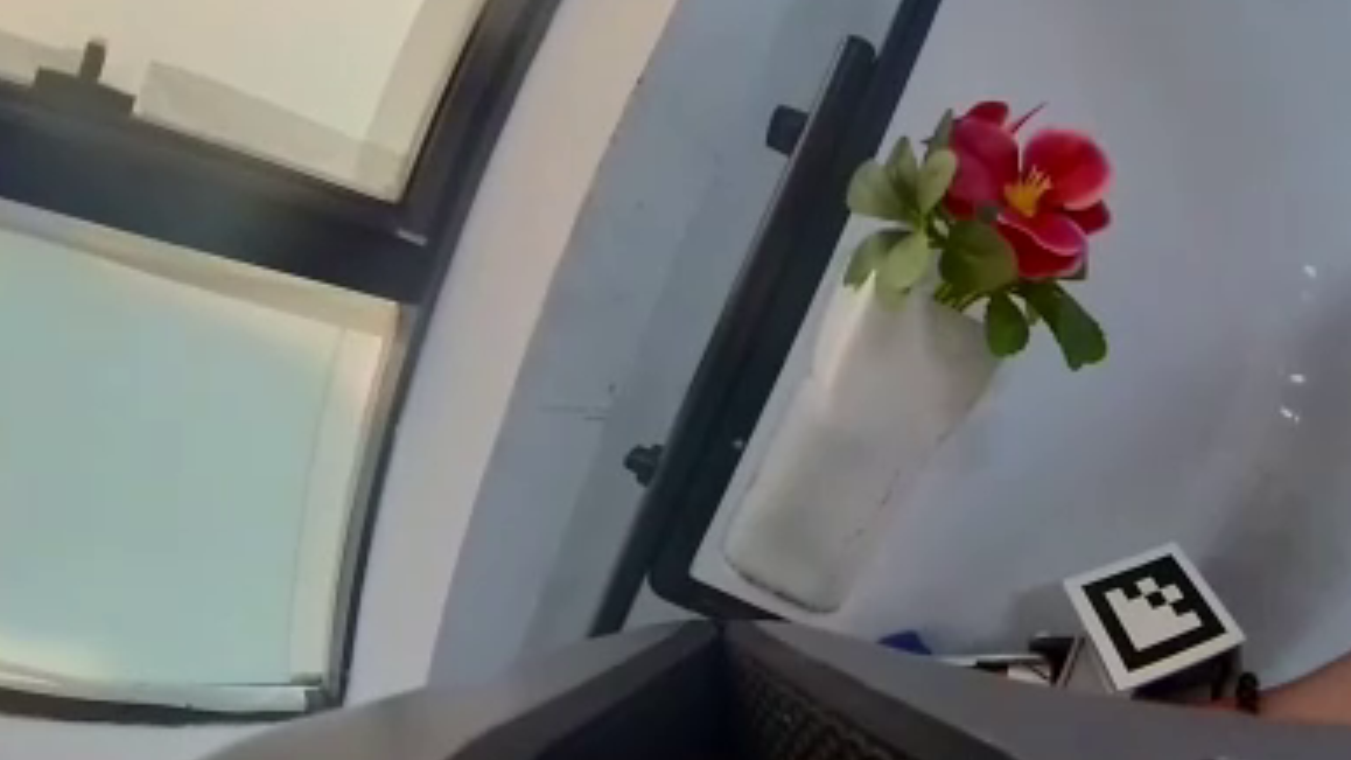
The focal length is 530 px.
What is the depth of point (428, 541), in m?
0.45
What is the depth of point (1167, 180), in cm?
24.8
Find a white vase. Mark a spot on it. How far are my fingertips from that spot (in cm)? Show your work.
Where the fingertips would meet: pixel (773, 603), depth ~ 11.0 cm
White vase: pixel (897, 369), depth ~ 20.4 cm
Forward = object depth - fingertip depth = 20.4 - 11.0 = 9.4 cm
Right of the fingertips ~ 5.5 cm
Down from the fingertips ~ -5.0 cm
Distance = sqrt(forward**2 + right**2 + down**2) = sqrt(9.4**2 + 5.5**2 + (-5.0)**2) = 12.0 cm
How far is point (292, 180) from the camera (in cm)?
45.1
